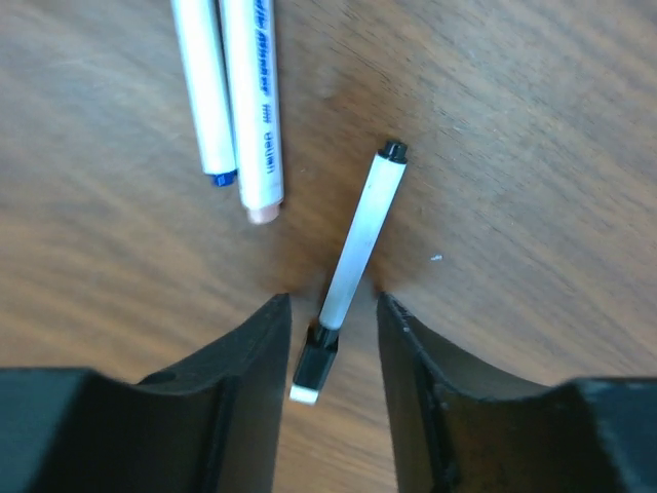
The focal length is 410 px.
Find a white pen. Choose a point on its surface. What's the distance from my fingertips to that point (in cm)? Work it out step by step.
Where the fingertips would meet: pixel (332, 301), depth ≈ 14.9 cm
White pen: pixel (197, 21), depth ≈ 10.3 cm
Forward = object depth - fingertip depth = 10.3 - 14.9 = -4.6 cm
Right of the fingertips ≈ -3.5 cm
Down from the fingertips ≈ -7.8 cm
Distance = sqrt(forward^2 + right^2 + down^2) = sqrt((-4.6)^2 + (-3.5)^2 + (-7.8)^2) = 9.7 cm
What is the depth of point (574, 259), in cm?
14.4
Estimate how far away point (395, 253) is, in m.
0.146
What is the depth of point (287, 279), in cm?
15.4
